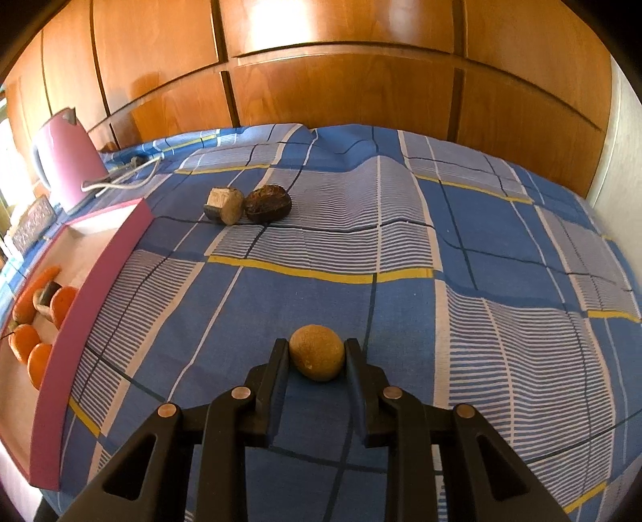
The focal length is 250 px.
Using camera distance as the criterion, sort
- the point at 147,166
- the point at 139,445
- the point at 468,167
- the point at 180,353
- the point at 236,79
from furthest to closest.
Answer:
1. the point at 147,166
2. the point at 236,79
3. the point at 468,167
4. the point at 180,353
5. the point at 139,445

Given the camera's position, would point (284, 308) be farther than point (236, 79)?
No

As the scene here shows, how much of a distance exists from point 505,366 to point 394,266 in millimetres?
94

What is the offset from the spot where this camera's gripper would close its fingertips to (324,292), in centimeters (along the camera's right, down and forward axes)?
(0.5, -2.8, 2.3)

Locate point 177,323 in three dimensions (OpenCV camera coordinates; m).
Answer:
(-0.090, 0.028, 0.142)

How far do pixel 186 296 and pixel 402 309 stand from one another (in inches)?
5.58

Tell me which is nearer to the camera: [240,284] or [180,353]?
[180,353]

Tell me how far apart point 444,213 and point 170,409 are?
23.8 centimetres

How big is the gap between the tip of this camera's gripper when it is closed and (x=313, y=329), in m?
0.020

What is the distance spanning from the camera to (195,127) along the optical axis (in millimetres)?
390

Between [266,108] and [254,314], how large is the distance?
386 millimetres

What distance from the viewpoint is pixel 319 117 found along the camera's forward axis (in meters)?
0.350

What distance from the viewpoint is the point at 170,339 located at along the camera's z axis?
132mm

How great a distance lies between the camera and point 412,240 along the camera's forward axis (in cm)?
15.7

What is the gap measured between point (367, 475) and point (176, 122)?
0.599 metres

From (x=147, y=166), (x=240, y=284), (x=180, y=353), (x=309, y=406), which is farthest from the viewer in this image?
(x=147, y=166)

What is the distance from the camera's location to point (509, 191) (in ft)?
0.726

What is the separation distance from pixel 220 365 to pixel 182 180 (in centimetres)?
28.4

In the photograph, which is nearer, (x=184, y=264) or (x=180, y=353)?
(x=180, y=353)

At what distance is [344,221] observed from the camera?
19.4 cm

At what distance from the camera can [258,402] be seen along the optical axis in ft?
0.244

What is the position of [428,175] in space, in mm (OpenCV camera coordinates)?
(128, -119, 242)

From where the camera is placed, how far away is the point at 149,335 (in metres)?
0.134

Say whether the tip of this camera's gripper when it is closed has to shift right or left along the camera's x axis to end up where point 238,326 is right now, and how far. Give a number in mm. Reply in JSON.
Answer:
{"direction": "left", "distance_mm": 47}

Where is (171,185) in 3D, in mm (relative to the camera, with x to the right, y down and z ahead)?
(-200, -131, 284)

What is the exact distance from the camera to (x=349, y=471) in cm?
8.1

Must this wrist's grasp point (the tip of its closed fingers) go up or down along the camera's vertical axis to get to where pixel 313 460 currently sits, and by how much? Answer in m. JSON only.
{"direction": "down", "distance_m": 0.041}
